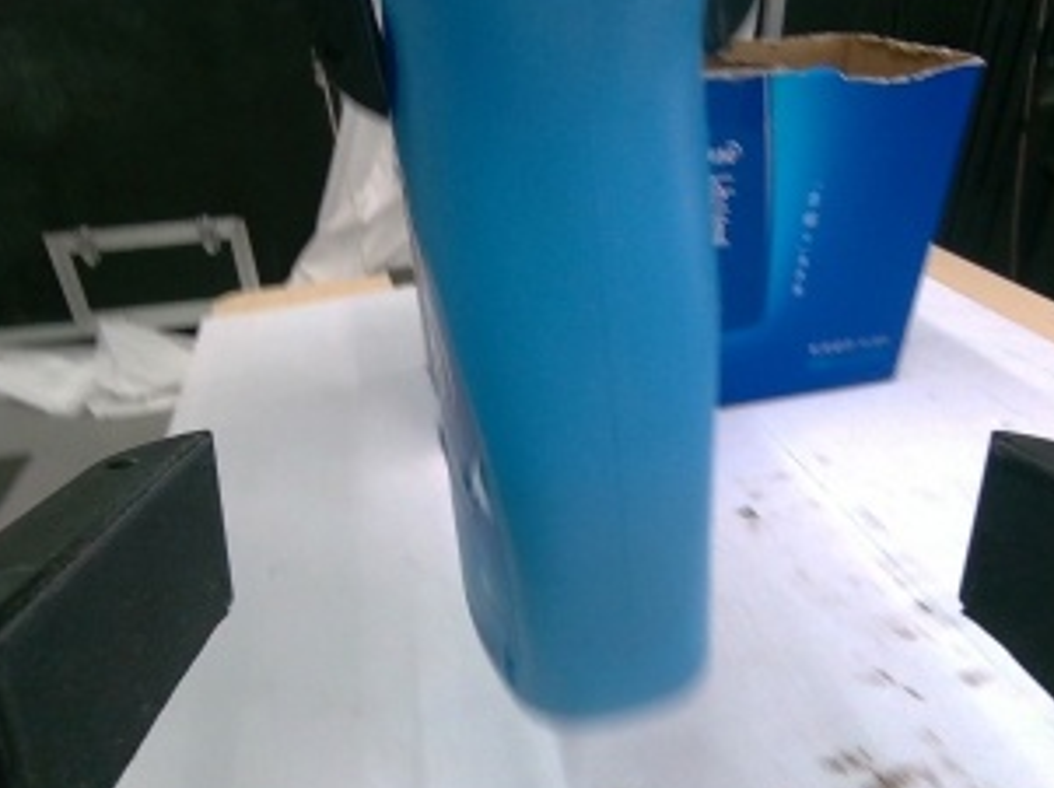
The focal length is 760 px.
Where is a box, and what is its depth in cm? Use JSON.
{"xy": [838, 106], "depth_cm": 32.4}
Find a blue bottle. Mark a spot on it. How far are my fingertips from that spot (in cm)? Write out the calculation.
Where the fingertips would meet: at (584, 456), depth ≈ 11.2 cm
Blue bottle: at (548, 92), depth ≈ 8.5 cm
Forward = object depth − fingertip depth = 8.5 − 11.2 = -2.7 cm
Right of the fingertips ≈ -0.6 cm
Down from the fingertips ≈ -4.2 cm
Straight-line distance = √(forward² + right² + down²) = √((-2.7)² + (-0.6)² + (-4.2)²) = 5.0 cm
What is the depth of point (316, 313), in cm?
52.9
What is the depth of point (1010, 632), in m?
0.087
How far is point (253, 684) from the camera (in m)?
0.259
